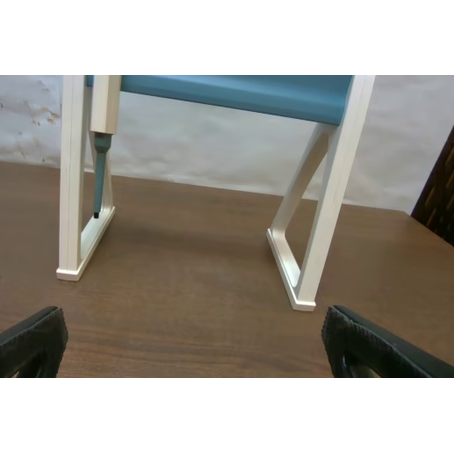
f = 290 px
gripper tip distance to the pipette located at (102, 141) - 213mm.
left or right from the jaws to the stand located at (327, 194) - Right.
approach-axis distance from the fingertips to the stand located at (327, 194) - 216mm.
